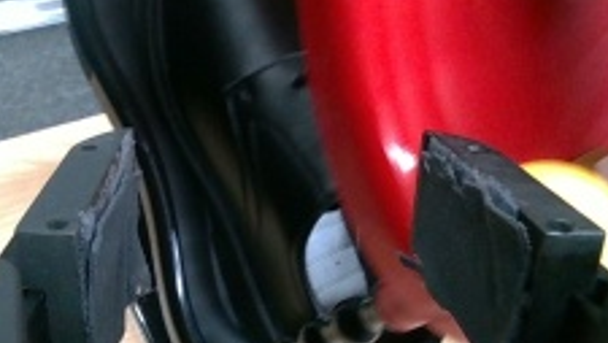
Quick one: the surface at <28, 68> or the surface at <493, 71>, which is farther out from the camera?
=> the surface at <28, 68>
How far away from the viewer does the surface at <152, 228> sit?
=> ~30.8 cm
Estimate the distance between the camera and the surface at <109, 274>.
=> ~8.2 cm
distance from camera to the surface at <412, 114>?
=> ~14.9 cm
